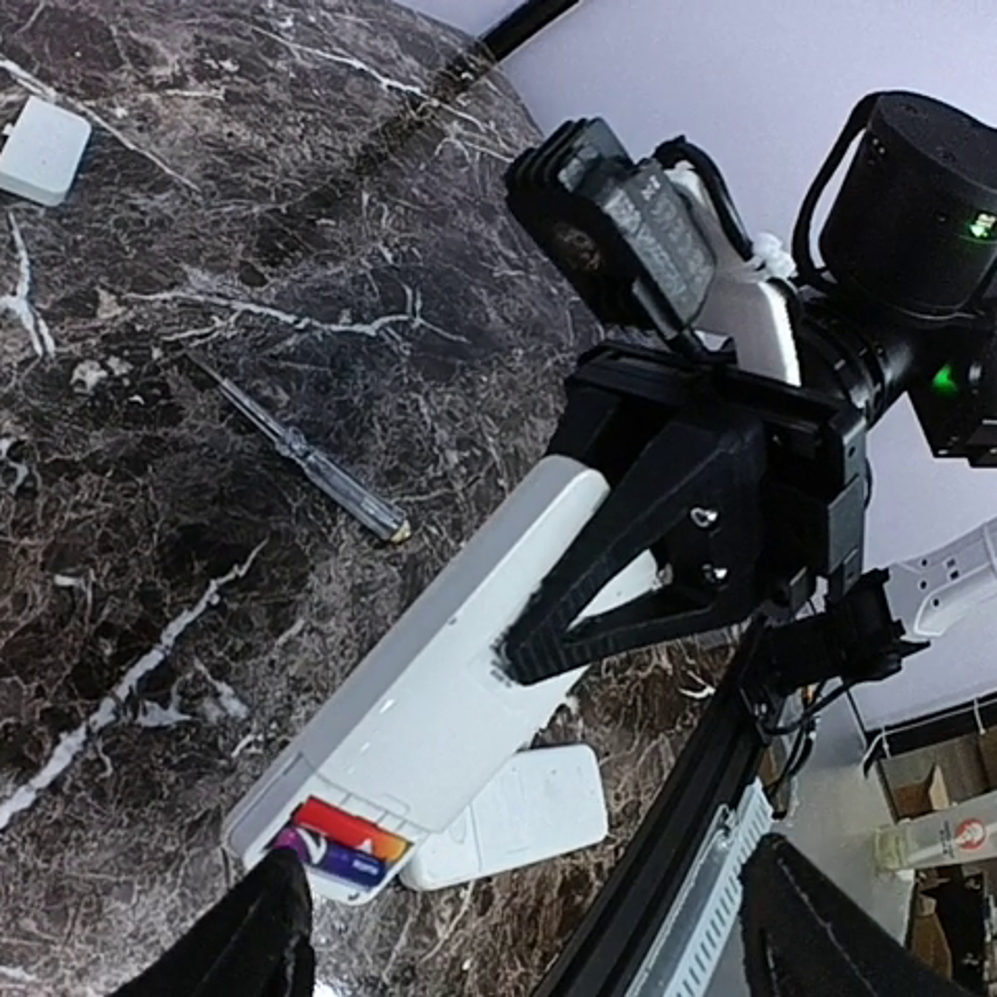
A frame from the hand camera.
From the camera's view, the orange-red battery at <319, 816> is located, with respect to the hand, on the left.
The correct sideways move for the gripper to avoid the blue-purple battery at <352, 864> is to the right.
